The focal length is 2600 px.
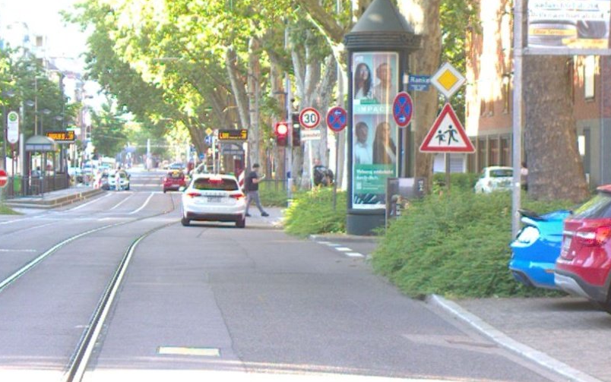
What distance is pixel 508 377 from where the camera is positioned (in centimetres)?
2035

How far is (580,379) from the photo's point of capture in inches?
830

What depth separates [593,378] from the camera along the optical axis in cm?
2083

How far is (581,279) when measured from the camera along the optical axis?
26531 mm

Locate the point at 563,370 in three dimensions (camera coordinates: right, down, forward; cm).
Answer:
(218, 151, 2212)

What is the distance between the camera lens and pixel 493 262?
3156 cm

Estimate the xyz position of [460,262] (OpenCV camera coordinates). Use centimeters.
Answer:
(195, 89, 3277)

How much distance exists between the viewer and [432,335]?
25.6m

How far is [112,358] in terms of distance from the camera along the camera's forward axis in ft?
66.5

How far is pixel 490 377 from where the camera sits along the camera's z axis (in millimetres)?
20201

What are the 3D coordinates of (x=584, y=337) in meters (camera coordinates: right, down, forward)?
(2.68, 1.41, 25.26)

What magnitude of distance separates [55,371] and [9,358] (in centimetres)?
110

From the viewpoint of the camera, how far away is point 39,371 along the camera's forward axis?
1910 cm
